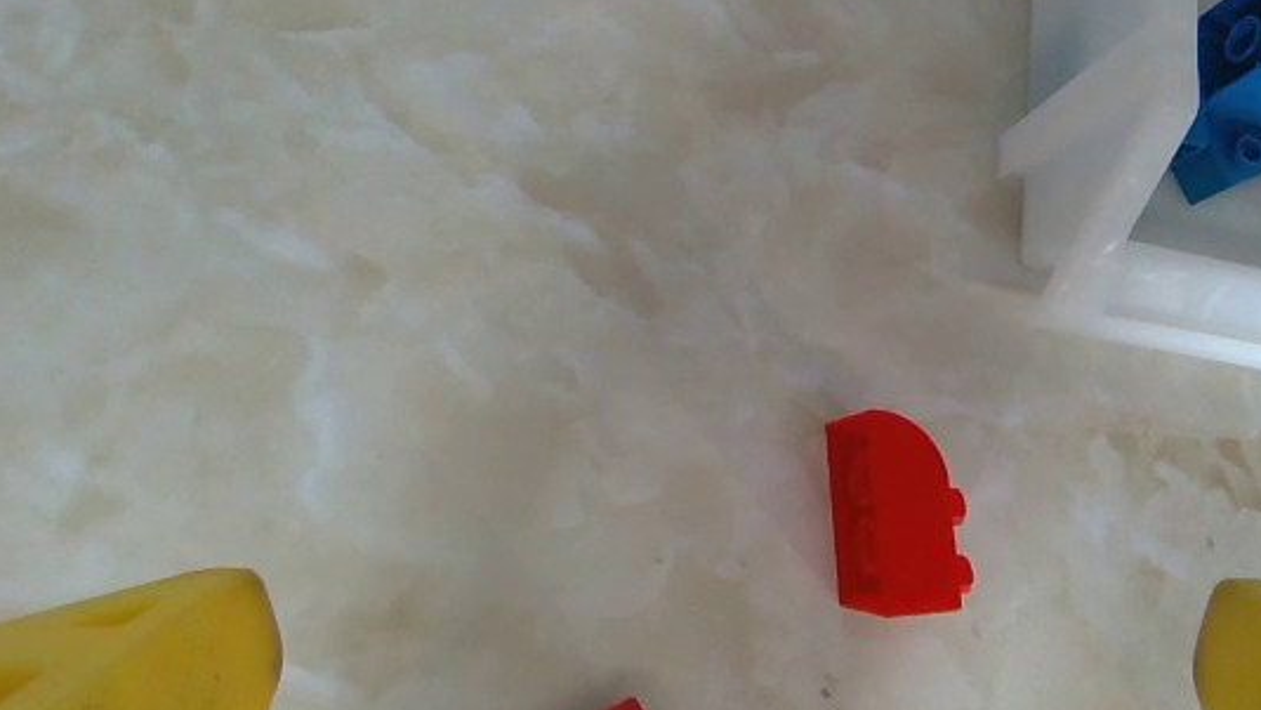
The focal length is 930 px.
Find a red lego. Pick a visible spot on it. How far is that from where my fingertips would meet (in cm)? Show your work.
Where the fingertips would meet: at (737, 622), depth ≈ 9.4 cm
Red lego: at (899, 513), depth ≈ 21.8 cm
Ahead = object depth - fingertip depth = 21.8 - 9.4 = 12.4 cm
Right of the fingertips ≈ 3.9 cm
Down from the fingertips ≈ 2.0 cm
Total distance = √(ahead² + right² + down²) = √(12.4² + 3.9² + 2.0²) = 13.2 cm
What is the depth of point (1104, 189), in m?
0.219
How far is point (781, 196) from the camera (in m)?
0.265
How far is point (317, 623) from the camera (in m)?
0.211
